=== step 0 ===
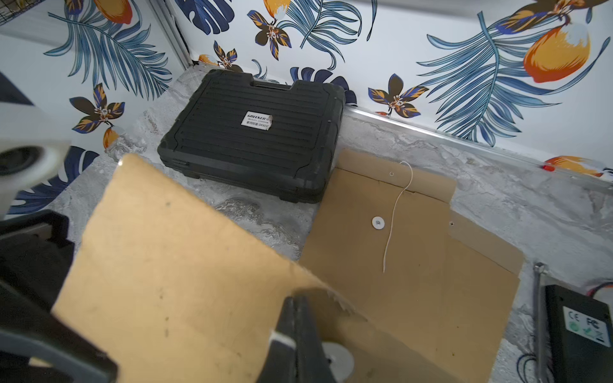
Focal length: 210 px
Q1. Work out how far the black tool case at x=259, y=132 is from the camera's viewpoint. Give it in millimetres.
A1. 455 millimeters

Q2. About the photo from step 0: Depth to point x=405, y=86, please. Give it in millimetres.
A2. 498 millimeters

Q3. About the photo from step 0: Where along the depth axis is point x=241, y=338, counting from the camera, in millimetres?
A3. 95 millimeters

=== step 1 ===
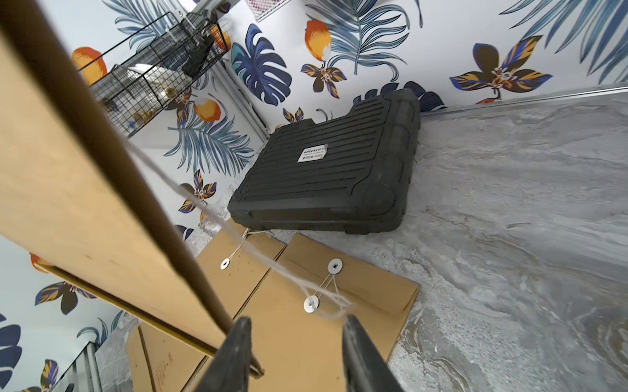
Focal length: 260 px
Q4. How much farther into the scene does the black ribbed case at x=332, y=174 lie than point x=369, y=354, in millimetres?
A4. 367 millimeters

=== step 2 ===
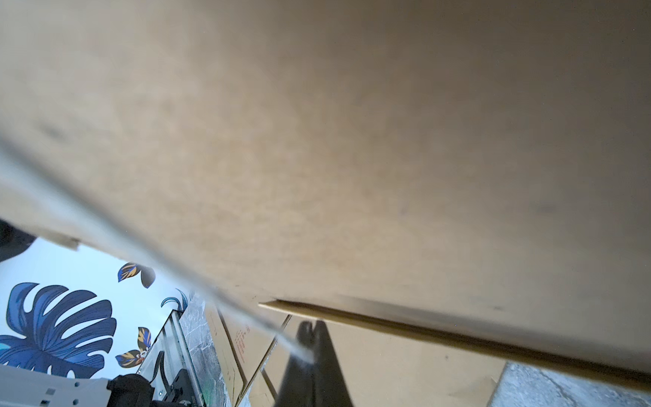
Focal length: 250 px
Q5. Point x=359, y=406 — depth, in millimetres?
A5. 274 millimeters

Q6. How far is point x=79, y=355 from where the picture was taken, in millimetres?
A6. 541 millimeters

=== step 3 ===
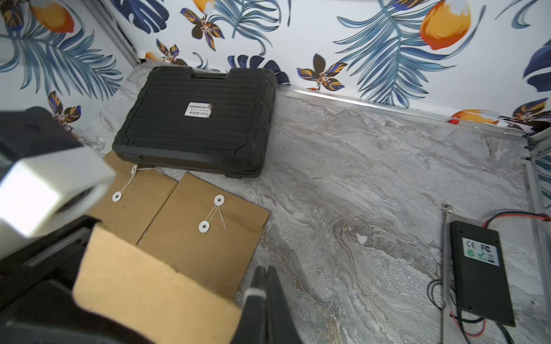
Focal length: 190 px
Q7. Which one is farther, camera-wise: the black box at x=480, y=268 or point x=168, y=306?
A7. the black box at x=480, y=268

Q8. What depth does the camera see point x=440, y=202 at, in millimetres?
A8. 408 millimeters

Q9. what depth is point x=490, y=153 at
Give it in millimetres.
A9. 446 millimeters

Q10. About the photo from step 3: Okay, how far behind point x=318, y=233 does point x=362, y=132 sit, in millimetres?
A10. 94 millimeters

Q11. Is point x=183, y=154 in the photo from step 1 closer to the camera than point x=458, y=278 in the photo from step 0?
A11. no

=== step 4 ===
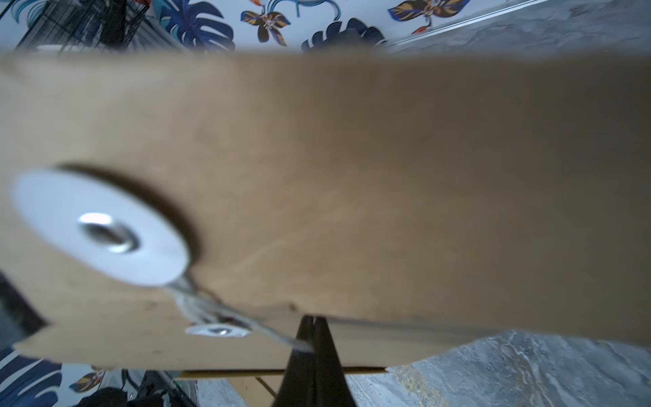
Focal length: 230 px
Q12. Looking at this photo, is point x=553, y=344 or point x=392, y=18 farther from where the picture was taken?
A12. point x=392, y=18

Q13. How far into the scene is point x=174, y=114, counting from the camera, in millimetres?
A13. 37 millimeters

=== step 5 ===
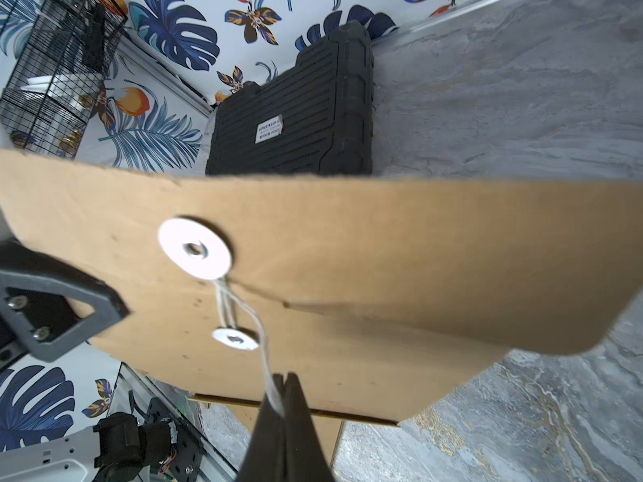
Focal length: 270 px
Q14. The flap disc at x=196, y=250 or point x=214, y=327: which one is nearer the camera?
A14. the flap disc at x=196, y=250

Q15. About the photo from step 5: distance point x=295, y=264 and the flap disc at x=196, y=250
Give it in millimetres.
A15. 33 millimeters

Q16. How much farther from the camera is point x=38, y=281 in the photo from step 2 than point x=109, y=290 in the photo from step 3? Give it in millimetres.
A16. 389 millimeters

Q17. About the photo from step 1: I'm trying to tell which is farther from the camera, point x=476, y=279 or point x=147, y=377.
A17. point x=147, y=377

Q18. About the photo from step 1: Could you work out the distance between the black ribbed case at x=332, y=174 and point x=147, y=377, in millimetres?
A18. 464 millimeters

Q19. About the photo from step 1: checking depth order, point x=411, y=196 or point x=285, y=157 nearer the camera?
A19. point x=411, y=196

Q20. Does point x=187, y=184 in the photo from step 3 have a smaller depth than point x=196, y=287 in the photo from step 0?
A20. no

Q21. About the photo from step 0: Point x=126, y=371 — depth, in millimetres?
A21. 105 millimeters

